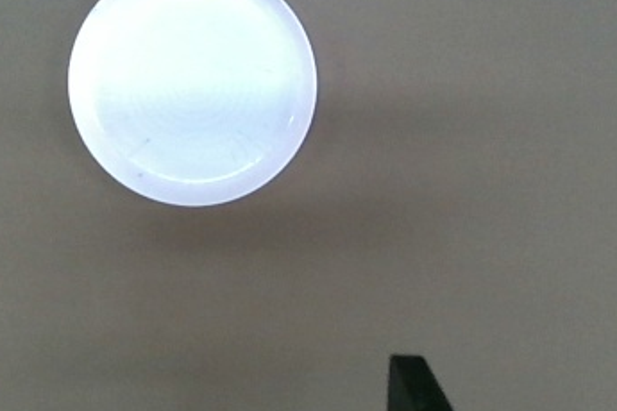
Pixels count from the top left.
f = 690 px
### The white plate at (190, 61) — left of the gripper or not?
yes

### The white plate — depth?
0.524 m

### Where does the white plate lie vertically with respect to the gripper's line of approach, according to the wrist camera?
0.061 m up

